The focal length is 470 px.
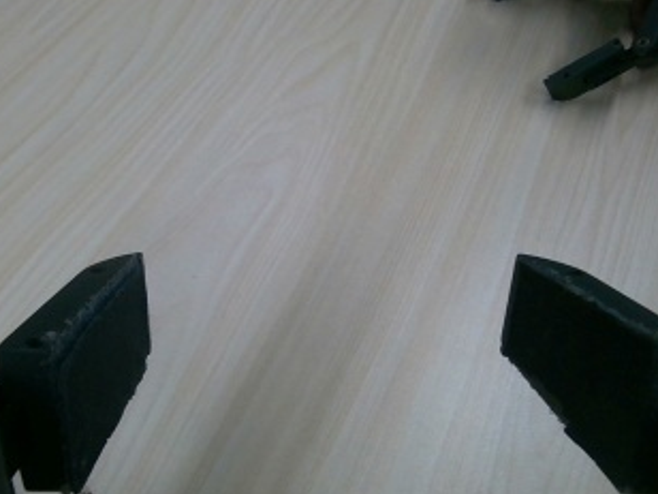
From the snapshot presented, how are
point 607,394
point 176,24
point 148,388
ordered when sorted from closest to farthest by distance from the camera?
point 607,394 < point 148,388 < point 176,24

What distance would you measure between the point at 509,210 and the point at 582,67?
0.096 m

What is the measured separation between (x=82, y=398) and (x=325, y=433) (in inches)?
5.89

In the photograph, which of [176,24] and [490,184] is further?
[176,24]

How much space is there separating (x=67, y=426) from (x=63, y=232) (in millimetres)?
191

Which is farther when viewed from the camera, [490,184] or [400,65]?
[400,65]

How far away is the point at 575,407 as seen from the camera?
8.2cm

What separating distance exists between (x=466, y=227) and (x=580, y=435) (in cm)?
18.1

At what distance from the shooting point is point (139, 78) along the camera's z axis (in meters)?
0.273

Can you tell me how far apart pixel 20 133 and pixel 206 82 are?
0.360ft

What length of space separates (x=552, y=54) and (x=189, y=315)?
0.949 feet

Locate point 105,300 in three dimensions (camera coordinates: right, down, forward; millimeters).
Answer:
(-38, 9, 75)

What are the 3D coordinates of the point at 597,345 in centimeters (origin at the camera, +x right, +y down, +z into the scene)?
(4.3, 1.6, 7.8)

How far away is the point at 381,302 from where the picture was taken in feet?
0.752

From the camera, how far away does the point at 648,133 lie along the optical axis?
0.980 feet

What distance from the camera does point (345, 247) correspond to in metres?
0.240

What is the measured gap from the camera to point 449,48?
315 millimetres

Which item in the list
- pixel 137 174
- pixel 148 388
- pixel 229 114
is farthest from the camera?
pixel 229 114

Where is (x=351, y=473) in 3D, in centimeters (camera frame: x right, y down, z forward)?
(0.9, 9.5, 19.4)

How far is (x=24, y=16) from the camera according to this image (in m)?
0.285

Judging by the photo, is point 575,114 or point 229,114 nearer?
point 229,114

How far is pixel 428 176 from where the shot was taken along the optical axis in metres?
0.266

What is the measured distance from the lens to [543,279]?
0.089 meters
